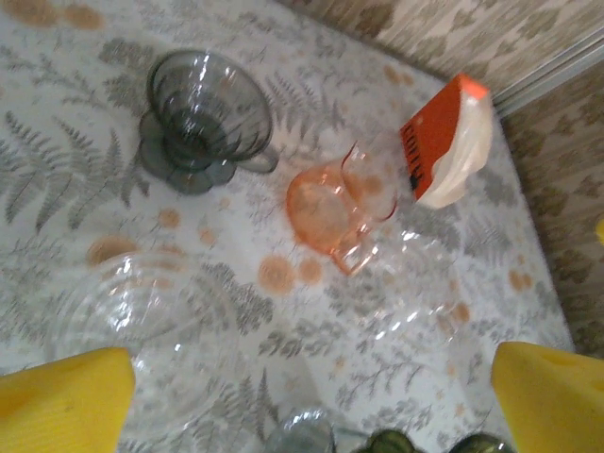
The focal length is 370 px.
Range to the spot at pixel column 568, row 83?
=> Around 761 mm.
Range to the spot at pixel column 368, row 241?
=> Around 459 mm.
what is distance of the spot at pixel column 369, row 369 to the camera
=> The spot at pixel column 369, row 369 sits about 395 mm away.
Tell me how far into the scene the spot at pixel column 199, row 120 sits, measured from the camera.
=> The depth is 343 mm.
The spot at pixel column 199, row 120 is how far from the spot at pixel column 260, row 256?
=> Straight line: 142 mm.
What is the depth value of the spot at pixel column 260, row 256?
=> 368 mm, roughly.
Quick one: depth of the spot at pixel column 282, row 46?
=> Close to 494 mm.
Distance of the spot at pixel column 200, row 117 from the lens?
=> Estimated at 342 mm.
